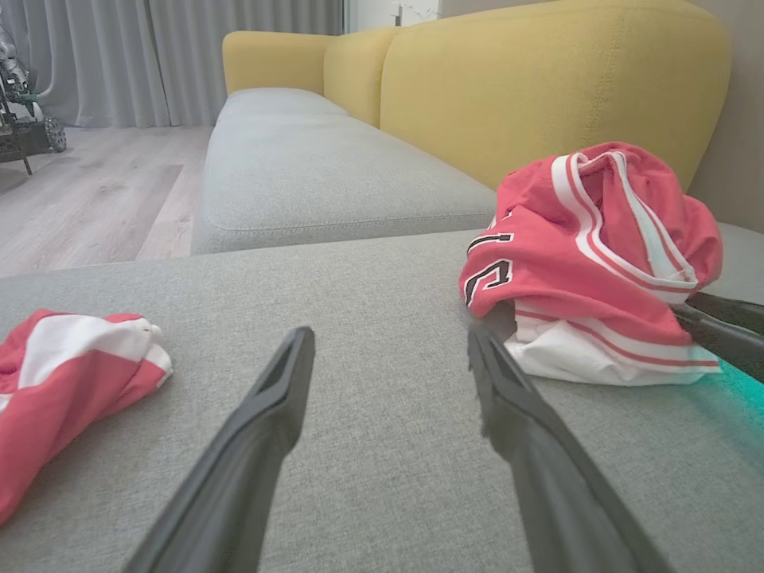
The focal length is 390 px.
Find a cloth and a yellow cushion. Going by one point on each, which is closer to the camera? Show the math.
Cloth: pixel (595, 251), depth ≈ 24.8 cm
Yellow cushion: pixel (354, 54), depth ≈ 174.4 cm
Compare the depths: 24.8 < 174.4
Answer: cloth
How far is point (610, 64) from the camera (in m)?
0.569
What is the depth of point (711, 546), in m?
0.169
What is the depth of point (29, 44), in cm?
264.7
